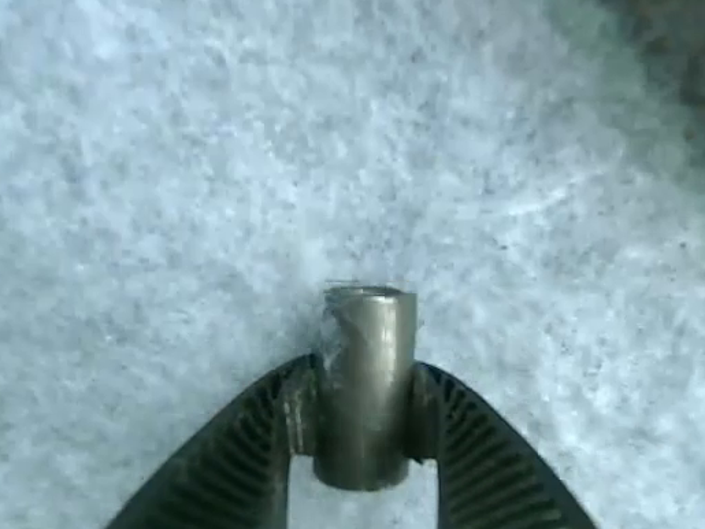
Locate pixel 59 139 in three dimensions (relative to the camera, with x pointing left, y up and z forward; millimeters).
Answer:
(51, 22, 112)

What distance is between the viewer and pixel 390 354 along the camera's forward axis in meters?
0.107

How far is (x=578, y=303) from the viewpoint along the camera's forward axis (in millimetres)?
116

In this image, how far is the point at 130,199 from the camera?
114 mm

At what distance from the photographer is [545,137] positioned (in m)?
0.107

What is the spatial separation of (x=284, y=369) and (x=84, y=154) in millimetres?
52

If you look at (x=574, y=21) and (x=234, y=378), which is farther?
(x=234, y=378)

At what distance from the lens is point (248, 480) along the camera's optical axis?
92 millimetres

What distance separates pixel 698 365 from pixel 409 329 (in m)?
0.059

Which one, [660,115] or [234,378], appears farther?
[234,378]

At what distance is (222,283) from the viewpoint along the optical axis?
119 millimetres

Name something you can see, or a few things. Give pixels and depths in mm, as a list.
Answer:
- sleeve (364,343): 105 mm

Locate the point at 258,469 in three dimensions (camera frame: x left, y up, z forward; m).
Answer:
(0.014, -0.031, 0.094)

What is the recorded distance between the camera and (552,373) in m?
0.121

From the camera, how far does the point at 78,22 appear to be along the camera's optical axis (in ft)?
0.347

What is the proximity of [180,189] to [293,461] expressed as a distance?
2.35 inches

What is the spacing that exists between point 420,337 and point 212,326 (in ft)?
0.132
